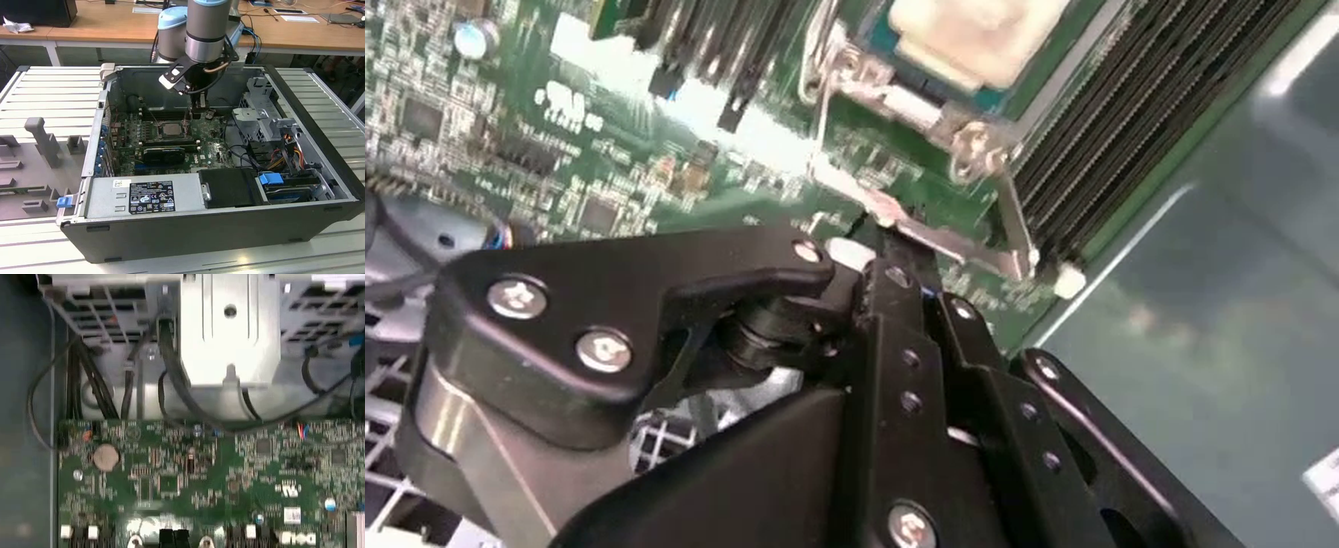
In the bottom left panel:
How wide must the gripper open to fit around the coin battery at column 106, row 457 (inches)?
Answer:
0.8 in
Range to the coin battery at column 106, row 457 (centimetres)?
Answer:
20.6 cm
